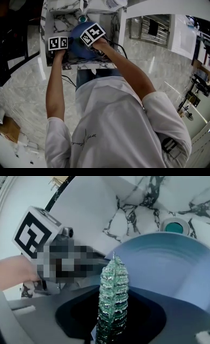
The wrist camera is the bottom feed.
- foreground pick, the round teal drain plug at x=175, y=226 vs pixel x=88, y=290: pixel x=88, y=290
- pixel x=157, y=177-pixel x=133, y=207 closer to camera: pixel x=157, y=177
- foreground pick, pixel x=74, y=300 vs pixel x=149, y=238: pixel x=74, y=300
